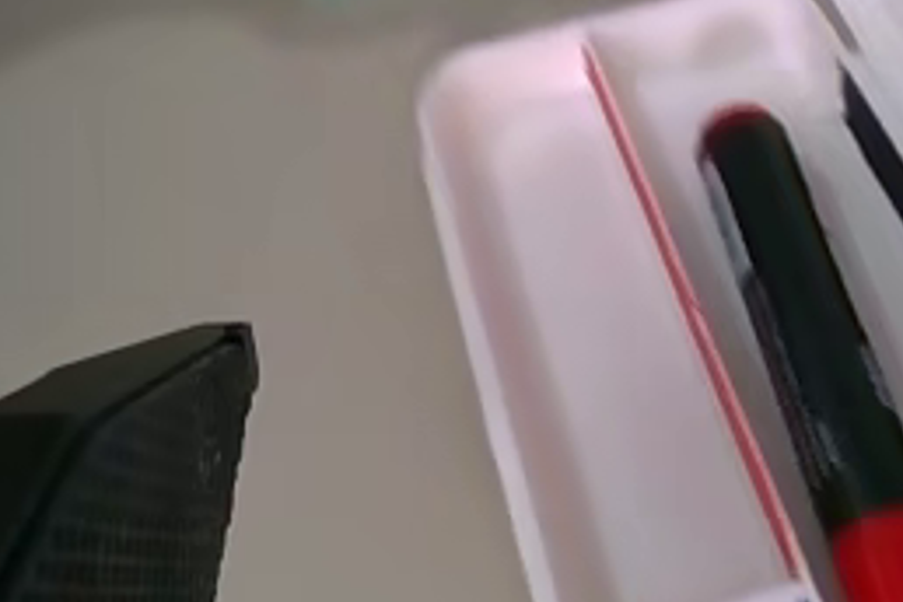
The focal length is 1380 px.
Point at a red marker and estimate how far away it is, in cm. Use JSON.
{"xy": [859, 467], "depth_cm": 21.7}
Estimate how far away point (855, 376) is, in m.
0.228
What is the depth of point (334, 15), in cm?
32.5
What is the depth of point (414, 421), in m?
0.251
